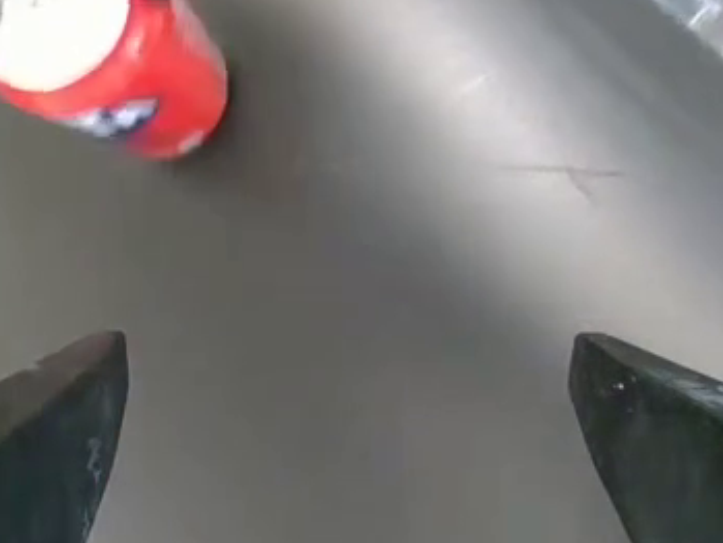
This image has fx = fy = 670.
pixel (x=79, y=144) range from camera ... 12.9 inches
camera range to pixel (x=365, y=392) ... 12.4 inches
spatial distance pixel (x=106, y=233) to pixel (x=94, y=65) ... 6.2 inches
